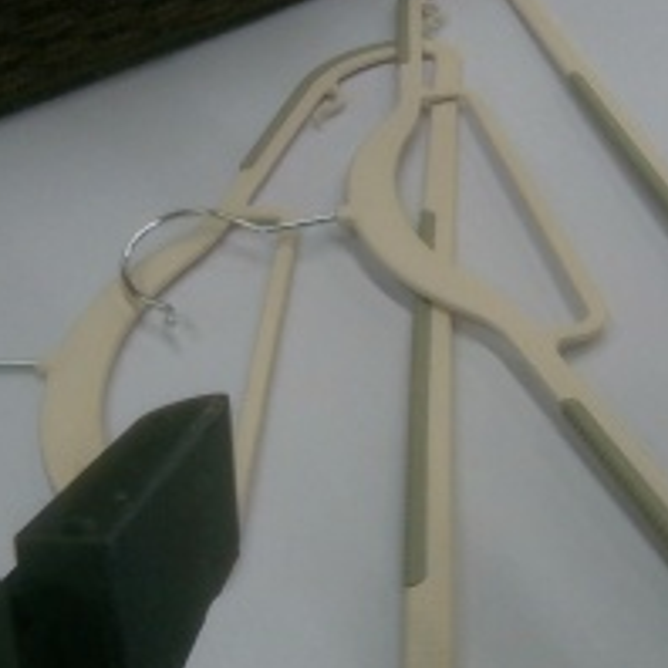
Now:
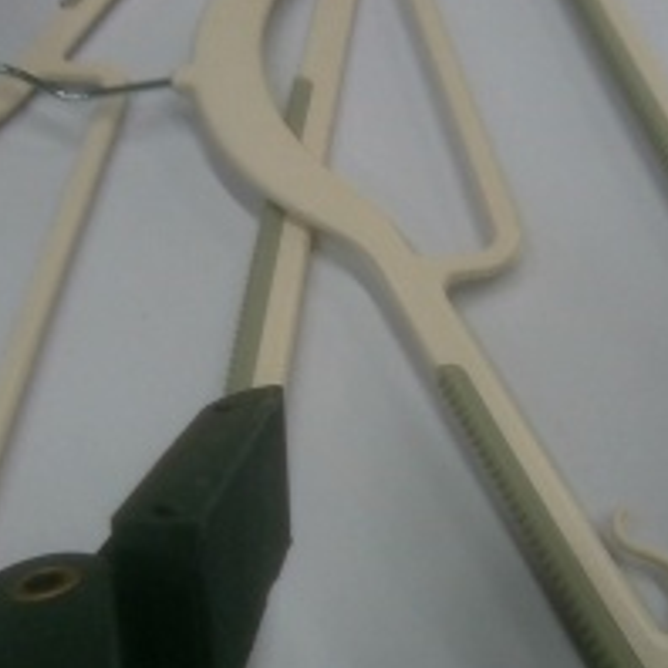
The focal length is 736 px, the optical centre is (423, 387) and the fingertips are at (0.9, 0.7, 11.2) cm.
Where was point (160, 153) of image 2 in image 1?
[328, 268]
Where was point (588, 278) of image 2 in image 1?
[659, 339]
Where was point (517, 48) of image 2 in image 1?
[581, 183]
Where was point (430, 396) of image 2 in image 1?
[557, 426]
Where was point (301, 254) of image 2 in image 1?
[447, 332]
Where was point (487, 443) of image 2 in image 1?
[604, 450]
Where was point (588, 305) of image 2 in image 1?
[662, 357]
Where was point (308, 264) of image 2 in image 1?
[453, 340]
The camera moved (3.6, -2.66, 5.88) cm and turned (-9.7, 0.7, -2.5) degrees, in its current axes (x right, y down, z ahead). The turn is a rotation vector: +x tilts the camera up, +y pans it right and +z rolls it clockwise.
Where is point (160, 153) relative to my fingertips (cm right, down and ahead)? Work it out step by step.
Match in image 1: (328, 268)
Lens distortion: small
Corrected for the turn = (328, 268) rotated by (9.7, -0.7, 2.5) degrees = (323, 130)
Shift in x = 323 − 160 = 163 px
Pixels from centre = 323 − 423 = -100 px
Depth = (focal length × move right − pixels from centre × move ahead) ÷ shift = (736 × 3.6 − (-100) × 5.88) ÷ 163 = (2649.6 − (-588)) ÷ 163 = 3237.6 ÷ 163 = 19.9 cm
Right of the camera = (x − centre x) × depth ÷ focal length = (160 − 423) × 19.9 ÷ 736 = -7.1 cm
Down from the camera = (y − centre y) × depth ÷ focal length = (153 − 387) × 19.9 ÷ 736 = -6.3 cm
Offset = (right, down, depth) − fingertips = (-7.1, -6.3, 19.9) − (0.9, 0.7, 11.2) = (-8.0, -7.0, 8.7) cm
If I closed now, would that point be between the fingertips? no
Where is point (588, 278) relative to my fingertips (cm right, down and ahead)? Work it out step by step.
Match in image 1: (659, 339)
Lens distortion: small
Corrected for the turn = (659, 339) rotated by (9.7, -0.7, 2.5) degrees = (659, 222)
Shift in x = 659 − 588 = 71 px
Pixels from centre = 659 − 423 = 236 px
Depth = (focal length × move right − pixels from centre × move ahead) ÷ shift = (736 × 3.6 − 236 × 5.88) ÷ 71 = (2649.6 − 1387.68) ÷ 71 = 1261.92 ÷ 71 = 17.8 cm
Right of the camera = (x − centre x) × depth ÷ focal length = (588 − 423) × 17.8 ÷ 736 = 4.0 cm
Down from the camera = (y − centre y) × depth ÷ focal length = (278 − 387) × 17.8 ÷ 736 = -2.6 cm
Offset = (right, down, depth) − fingertips = (4.0, -2.6, 17.8) − (0.9, 0.7, 11.2) = (3.1, -3.3, 6.6) cm
If I closed now, would that point be between the fingertips? no
